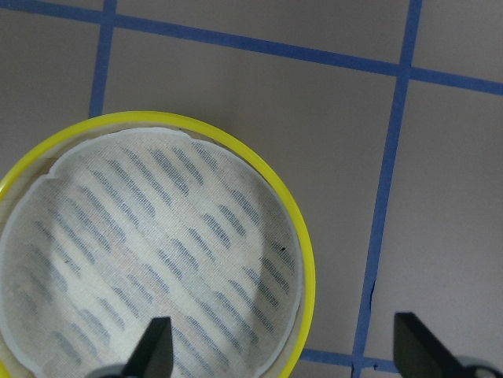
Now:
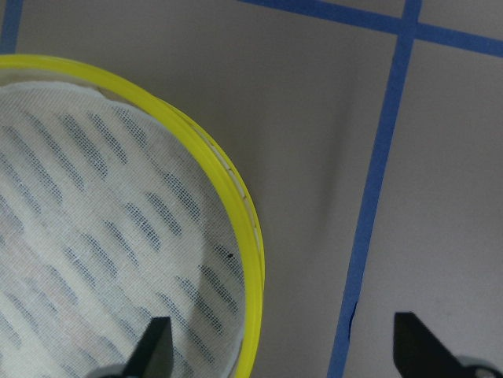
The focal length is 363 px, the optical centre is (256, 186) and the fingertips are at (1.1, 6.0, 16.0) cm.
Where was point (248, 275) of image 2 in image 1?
[305, 261]
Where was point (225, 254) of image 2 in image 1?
[279, 248]
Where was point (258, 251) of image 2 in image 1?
[309, 243]
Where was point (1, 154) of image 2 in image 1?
[107, 182]
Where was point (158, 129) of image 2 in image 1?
[227, 157]
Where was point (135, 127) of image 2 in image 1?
[209, 157]
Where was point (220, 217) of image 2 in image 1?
[274, 221]
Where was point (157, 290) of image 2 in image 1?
[229, 278]
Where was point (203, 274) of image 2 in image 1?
[263, 264]
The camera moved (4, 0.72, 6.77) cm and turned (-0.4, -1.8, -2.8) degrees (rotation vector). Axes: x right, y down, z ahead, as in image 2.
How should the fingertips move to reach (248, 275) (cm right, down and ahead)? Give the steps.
Match in image 1: (305, 261)
Lens distortion: small
With the camera's turn undone = (305, 261) rotated by (0.4, 1.8, 2.8) degrees = (313, 261)
Shift in x = 313 − 248 = 65 px
Pixels from centre = 313 − 256 = 57 px
Depth = (focal length × move right − pixels from centre × move ahead) ÷ shift = (363 × 4 − 57 × 6.77) ÷ 65 = (1452 − 385.89) ÷ 65 = 1066.11 ÷ 65 = 16.4 cm
Right of the camera = (x − centre x) × depth ÷ focal length = (248 − 256) × 16.4 ÷ 363 = -0.4 cm
Down from the camera = (y − centre y) × depth ÷ focal length = (275 − 186) × 16.4 ÷ 363 = 4.0 cm
From the fingertips = (right, down, depth) − fingertips = (-0.4, 4.0, 16.4) − (1.1, 6.0, 16.0) = (-1.5, -2.0, 0.4) cm
Between the fingers? no
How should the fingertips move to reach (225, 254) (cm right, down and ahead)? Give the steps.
Match in image 1: (279, 248)
Lens distortion: small
With the camera's turn undone = (279, 248) rotated by (0.4, 1.8, 2.8) degrees = (287, 247)
Shift in x = 287 − 225 = 62 px
Pixels from centre = 287 − 256 = 31 px
Depth = (focal length × move right − pixels from centre × move ahead) ÷ shift = (363 × 4 − 31 × 6.77) ÷ 62 = (1452 − 209.87) ÷ 62 = 1242.13 ÷ 62 = 20.0 cm
Right of the camera = (x − centre x) × depth ÷ focal length = (225 − 256) × 20.0 ÷ 363 = -1.7 cm
Down from the camera = (y − centre y) × depth ÷ focal length = (254 − 186) × 20.0 ÷ 363 = 3.7 cm
From the fingertips = (right, down, depth) − fingertips = (-1.7, 3.7, 20.0) − (1.1, 6.0, 16.0) = (-2.8, -2.3, 4.0) cm
Between the fingers? no
